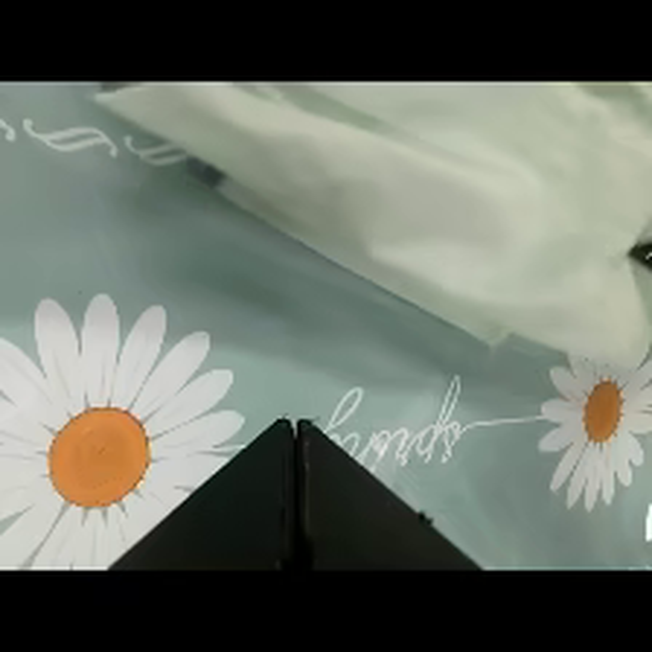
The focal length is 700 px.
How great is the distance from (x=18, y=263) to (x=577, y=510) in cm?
34.6

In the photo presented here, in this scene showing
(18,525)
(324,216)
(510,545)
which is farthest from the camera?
(510,545)

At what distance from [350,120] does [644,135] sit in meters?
0.218

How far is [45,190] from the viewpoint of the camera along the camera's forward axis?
240 millimetres

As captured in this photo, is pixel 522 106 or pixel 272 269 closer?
pixel 272 269

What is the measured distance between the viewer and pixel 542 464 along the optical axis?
0.399m

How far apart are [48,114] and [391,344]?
0.581 feet

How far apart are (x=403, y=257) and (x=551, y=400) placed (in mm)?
141

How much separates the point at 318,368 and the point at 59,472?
116mm

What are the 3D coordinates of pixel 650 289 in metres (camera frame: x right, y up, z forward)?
(0.215, 0.030, 0.434)

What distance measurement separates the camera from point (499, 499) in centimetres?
38.2

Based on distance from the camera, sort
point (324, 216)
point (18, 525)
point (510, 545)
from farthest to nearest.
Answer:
1. point (510, 545)
2. point (324, 216)
3. point (18, 525)

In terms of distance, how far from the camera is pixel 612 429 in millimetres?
433

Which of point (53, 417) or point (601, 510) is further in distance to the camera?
point (601, 510)

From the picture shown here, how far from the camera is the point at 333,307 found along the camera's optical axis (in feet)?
1.017

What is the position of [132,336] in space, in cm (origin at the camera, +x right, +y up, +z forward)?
(-6.4, 0.0, 26.1)

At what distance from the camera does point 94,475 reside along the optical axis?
0.258 metres

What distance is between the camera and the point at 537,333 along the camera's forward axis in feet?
1.241

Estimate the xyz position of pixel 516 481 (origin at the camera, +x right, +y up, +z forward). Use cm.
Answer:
(11.8, -8.0, 38.8)

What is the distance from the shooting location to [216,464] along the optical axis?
11.22 inches

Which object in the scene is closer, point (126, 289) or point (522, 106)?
point (126, 289)

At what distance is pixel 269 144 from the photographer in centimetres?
28.5

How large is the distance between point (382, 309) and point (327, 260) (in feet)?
0.128
